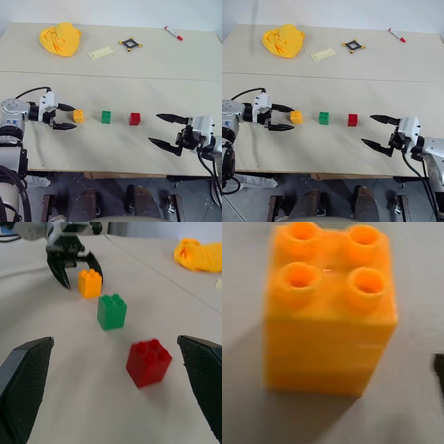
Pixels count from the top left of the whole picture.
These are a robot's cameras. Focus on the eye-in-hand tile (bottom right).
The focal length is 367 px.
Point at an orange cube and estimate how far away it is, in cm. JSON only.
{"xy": [330, 307], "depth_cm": 8.7}
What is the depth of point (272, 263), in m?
0.096
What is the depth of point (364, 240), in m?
0.099
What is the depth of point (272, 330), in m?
0.091
